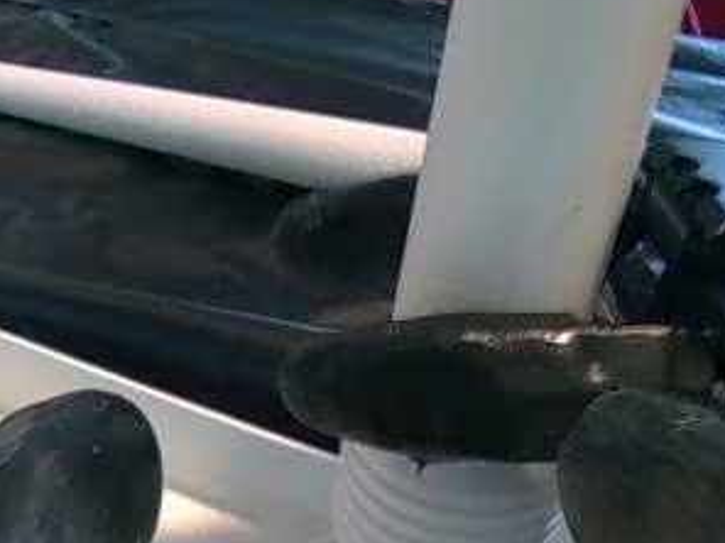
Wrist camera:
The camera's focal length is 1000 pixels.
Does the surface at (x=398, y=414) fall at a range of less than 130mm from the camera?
No
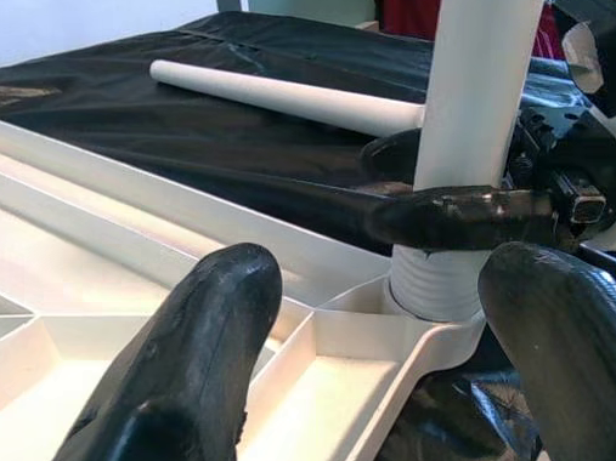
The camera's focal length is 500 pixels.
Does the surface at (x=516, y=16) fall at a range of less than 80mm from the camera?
No
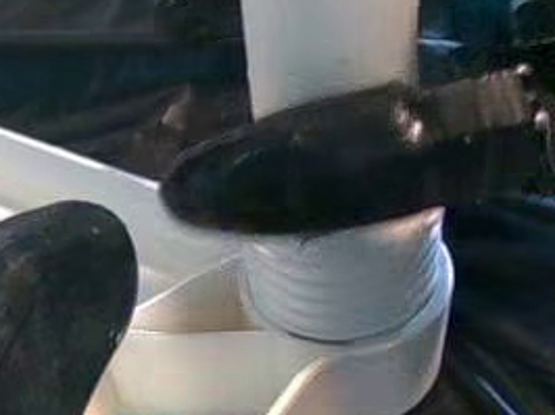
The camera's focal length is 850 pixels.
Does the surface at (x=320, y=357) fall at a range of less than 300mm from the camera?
Yes
